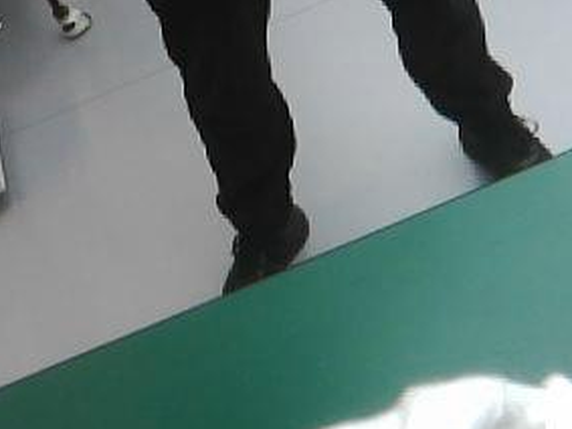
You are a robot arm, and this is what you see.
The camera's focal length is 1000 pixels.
[INFO] the surface at (486, 316) range from camera: 0.58 m
[INFO] the surface at (532, 237) z-depth: 0.61 m
[INFO] depth to the surface at (322, 63): 2.16 m
[INFO] distance between the surface at (75, 86) and the surface at (486, 316): 2.00 m
[INFO] the surface at (136, 55) distance to camera: 2.46 m
[INFO] distance from camera to the surface at (75, 86): 2.45 m
